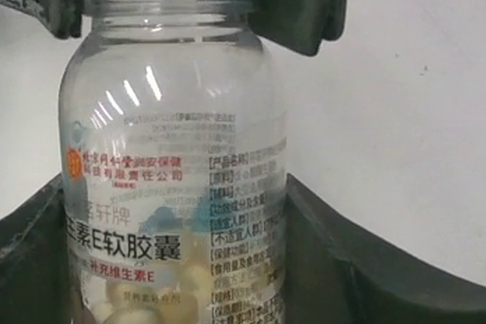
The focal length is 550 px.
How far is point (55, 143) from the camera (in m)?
0.51
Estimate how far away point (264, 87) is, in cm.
11.0
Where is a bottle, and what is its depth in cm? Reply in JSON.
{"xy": [172, 111], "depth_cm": 10.2}
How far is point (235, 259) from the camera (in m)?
0.11
